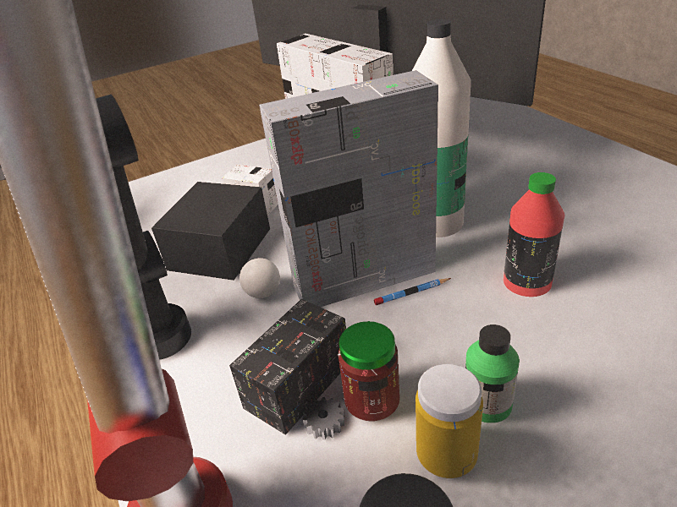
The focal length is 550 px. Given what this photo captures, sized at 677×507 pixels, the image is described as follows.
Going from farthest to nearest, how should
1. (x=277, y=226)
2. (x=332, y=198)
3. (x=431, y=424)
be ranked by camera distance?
(x=277, y=226), (x=332, y=198), (x=431, y=424)

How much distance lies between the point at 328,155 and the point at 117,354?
34.7cm

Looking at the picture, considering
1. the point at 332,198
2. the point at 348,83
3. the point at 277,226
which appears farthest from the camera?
the point at 277,226

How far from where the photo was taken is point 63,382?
192.0 centimetres

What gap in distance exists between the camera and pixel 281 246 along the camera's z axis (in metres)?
0.879

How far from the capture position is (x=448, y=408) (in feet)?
1.574

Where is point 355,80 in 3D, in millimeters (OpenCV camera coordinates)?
(23, -239, 757)

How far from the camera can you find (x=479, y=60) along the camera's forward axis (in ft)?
2.853

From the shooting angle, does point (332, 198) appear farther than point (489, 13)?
No

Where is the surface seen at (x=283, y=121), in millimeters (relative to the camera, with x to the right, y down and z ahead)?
(-58, -142, 588)

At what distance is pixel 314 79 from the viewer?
2.703ft

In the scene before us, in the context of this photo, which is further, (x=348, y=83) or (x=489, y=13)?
(x=489, y=13)

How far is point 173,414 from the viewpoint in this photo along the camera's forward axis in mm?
434

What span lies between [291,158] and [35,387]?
1.738 metres

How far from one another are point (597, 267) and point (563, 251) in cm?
5.3

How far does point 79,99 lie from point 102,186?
5.0 centimetres

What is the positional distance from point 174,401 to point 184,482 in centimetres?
7.8

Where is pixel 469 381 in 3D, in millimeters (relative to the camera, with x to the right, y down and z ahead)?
(119, 117, 501)

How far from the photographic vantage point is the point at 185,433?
43.3 cm

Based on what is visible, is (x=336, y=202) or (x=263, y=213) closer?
(x=336, y=202)

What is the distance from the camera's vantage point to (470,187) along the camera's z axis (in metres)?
0.968

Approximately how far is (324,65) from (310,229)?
0.878ft

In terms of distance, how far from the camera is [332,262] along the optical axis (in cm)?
71.8
